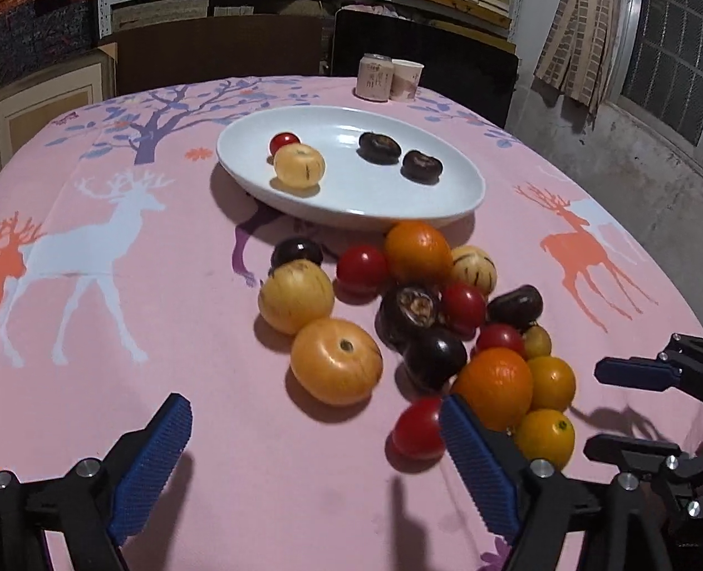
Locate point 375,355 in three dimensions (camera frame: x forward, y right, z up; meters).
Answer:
(0.159, 0.012, -0.033)

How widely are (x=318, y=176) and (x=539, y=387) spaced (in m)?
0.22

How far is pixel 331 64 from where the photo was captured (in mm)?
1194

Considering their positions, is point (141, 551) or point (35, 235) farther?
point (35, 235)

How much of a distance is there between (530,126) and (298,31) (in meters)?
1.26

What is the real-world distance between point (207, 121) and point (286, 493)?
453mm

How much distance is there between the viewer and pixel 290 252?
205 millimetres

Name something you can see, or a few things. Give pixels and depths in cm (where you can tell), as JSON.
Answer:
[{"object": "small red tomato", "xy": [417, 433], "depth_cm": 13.5}, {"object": "paper cup", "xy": [406, 78], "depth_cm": 57.7}, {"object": "cherry tomato", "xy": [285, 141]}, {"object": "big yellow fruit", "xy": [337, 361], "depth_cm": 14.9}, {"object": "pale yellow fruit", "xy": [299, 165], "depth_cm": 26.1}, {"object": "white plate", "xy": [375, 202], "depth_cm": 29.1}]

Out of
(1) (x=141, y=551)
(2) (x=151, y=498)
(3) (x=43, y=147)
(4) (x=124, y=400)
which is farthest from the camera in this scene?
(3) (x=43, y=147)

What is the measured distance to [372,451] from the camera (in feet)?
0.49

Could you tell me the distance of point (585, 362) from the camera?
0.21 m

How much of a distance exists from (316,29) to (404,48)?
0.38 m

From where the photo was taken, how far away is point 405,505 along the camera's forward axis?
130 mm

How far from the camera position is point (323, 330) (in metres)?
0.16

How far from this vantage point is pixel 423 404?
0.469 ft

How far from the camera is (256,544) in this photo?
10.6cm

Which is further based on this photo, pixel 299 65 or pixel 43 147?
pixel 299 65

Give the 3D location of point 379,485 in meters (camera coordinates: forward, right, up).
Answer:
(0.136, 0.015, -0.090)
